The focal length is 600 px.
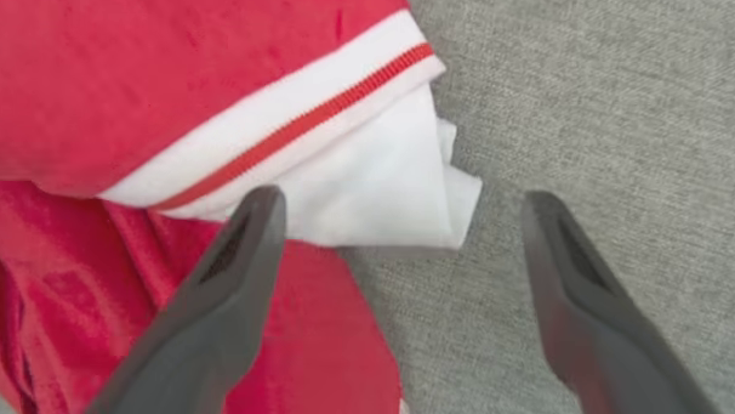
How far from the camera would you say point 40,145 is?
4.74 inches

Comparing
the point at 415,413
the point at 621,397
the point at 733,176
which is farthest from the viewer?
the point at 415,413

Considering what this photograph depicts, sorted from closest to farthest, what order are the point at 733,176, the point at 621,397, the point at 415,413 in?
the point at 621,397, the point at 733,176, the point at 415,413

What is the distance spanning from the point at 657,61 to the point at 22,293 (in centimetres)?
16.6

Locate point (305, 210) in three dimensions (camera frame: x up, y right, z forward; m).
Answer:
(-0.001, -0.013, 0.127)

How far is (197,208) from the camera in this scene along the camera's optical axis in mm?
125

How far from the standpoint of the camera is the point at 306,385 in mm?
153

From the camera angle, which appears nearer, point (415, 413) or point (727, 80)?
point (727, 80)

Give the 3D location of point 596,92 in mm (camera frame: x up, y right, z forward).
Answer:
(28, 56, 142)

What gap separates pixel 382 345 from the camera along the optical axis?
0.517 ft

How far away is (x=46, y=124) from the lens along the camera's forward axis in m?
0.119

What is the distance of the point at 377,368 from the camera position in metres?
0.157

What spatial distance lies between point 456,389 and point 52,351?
0.334 ft

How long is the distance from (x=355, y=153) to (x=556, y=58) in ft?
0.190

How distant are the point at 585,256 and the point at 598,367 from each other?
0.067ft

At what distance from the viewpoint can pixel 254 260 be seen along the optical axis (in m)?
0.091

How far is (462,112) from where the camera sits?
14.8 centimetres

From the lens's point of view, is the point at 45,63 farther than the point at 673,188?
No

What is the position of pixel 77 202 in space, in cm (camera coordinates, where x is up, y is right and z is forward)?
(0.1, -7.1, 14.7)

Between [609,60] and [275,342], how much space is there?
106mm

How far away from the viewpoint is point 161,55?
119 mm

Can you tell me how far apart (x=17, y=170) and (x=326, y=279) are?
0.239 feet

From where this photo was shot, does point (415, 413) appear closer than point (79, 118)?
No
